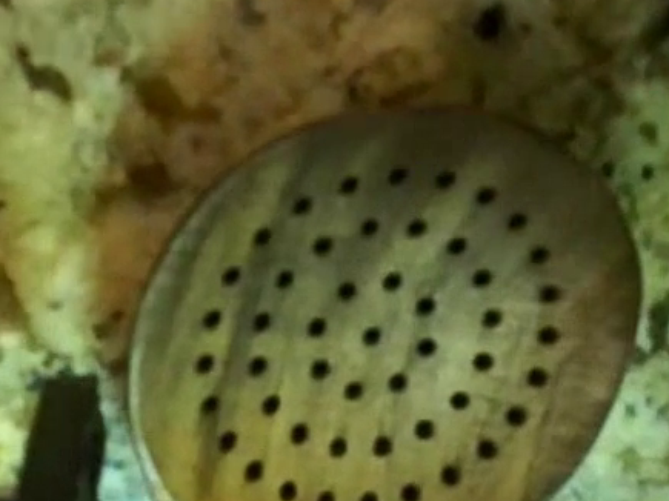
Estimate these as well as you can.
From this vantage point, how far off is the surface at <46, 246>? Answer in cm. 17.2 cm
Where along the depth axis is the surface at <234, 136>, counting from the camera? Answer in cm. 17.6 cm
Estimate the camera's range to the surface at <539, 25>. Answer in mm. 186 mm
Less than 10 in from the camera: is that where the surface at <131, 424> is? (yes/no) yes
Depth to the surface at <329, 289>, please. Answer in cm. 17.7 cm
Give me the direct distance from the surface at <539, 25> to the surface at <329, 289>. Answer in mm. 53 mm
